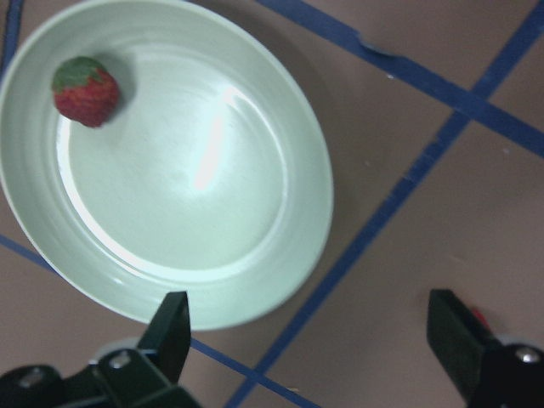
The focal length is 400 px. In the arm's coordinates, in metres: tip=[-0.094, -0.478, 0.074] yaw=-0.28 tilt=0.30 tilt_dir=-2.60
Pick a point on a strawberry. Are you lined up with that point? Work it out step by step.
Strawberry: at (86, 91)
Where the gripper would land: (323, 237)
Offset right in the picture ≈ -0.118 m
Offset up in the picture ≈ 0.072 m
Picture right, in the arm's axes = (cos(yaw), sin(yaw)) = (cos(-0.28), sin(-0.28)) = (0.961, -0.276)
Picture up, in the arm's axes = (-sin(yaw), cos(yaw)) = (0.276, 0.961)
Move = offset right × picture right + offset up × picture up = -0.118 × (0.961, -0.276) + 0.072 × (0.276, 0.961) = (-0.094, 0.102) m
Target = tip + move = (-0.094, -0.478) + (-0.094, 0.102) = (-0.188, -0.376) m
Length of the move = √((-0.094)² + 0.102²) = 0.139 m
Lined up (within 0.02 m)? 0.139 ≥ 0.02, so no
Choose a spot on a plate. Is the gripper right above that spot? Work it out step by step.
Plate: at (199, 193)
Where the gripper would land: (323, 237)
Offset right in the picture ≈ -0.075 m
Offset up in the picture ≈ 0.011 m
Picture right, in the arm's axes = (cos(yaw), sin(yaw)) = (cos(-0.28), sin(-0.28)) = (0.961, -0.276)
Picture up, in the arm's axes = (-sin(yaw), cos(yaw)) = (0.276, 0.961)
Move = offset right × picture right + offset up × picture up = -0.075 × (0.961, -0.276) + 0.011 × (0.276, 0.961) = (-0.069, 0.031) m
Target = tip + move = (-0.094, -0.478) + (-0.069, 0.031) = (-0.163, -0.447) m
Length of the move = √((-0.069)² + 0.031²) = 0.076 m
Lined up (within 0.02 m)? 0.076 ≥ 0.02, so no
